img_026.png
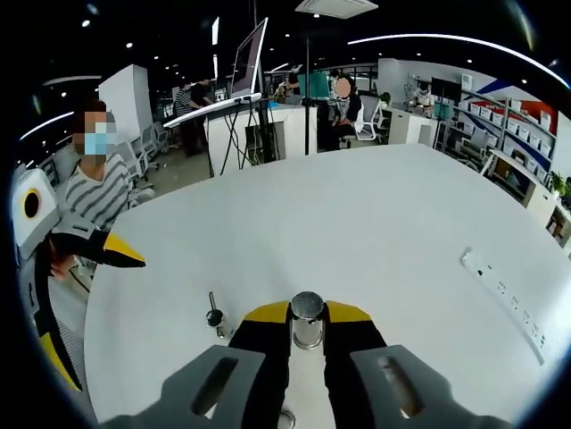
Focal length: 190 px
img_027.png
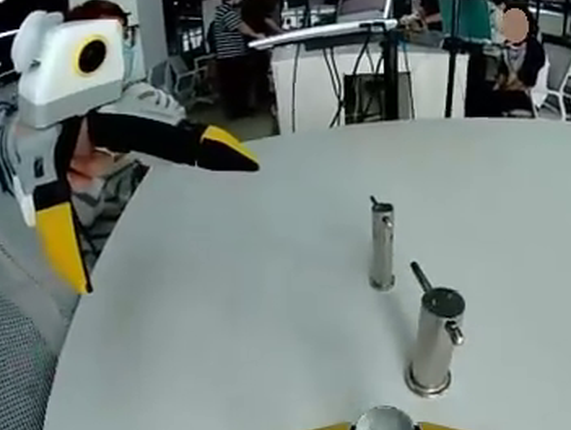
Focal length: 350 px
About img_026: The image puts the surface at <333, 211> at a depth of 12 in.
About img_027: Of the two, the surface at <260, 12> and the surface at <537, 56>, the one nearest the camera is the surface at <537, 56>.
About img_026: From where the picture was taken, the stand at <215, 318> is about 4 in away.
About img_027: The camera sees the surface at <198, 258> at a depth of 12 in.
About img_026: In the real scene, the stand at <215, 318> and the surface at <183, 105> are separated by 146 in, point to point.
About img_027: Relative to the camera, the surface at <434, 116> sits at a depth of 75 in.
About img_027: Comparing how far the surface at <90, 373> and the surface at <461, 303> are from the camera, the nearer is the surface at <461, 303>.
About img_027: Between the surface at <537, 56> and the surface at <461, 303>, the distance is 97 in.
